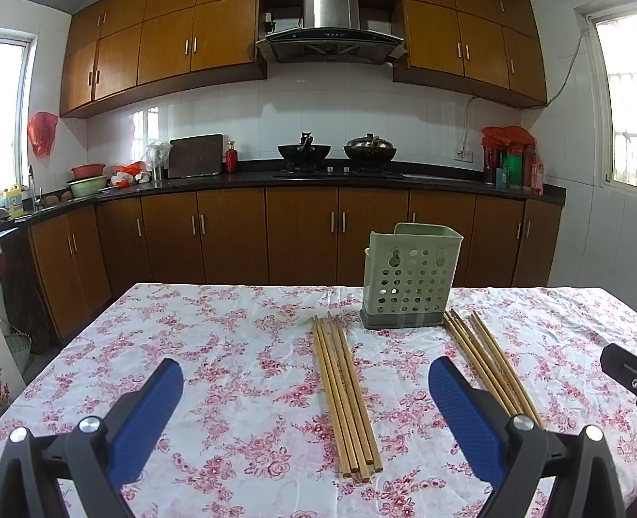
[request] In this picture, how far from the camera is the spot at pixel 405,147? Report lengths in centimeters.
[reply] 195.9 centimeters.
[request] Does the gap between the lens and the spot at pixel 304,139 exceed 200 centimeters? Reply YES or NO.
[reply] NO.
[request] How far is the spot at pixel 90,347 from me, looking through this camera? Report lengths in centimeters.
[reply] 32.9 centimeters.
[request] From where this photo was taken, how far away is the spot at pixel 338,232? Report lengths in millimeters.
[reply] 1572 millimeters.
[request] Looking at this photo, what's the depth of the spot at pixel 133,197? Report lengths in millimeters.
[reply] 1491 millimeters.
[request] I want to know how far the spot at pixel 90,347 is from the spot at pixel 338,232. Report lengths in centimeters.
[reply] 134.5 centimeters.
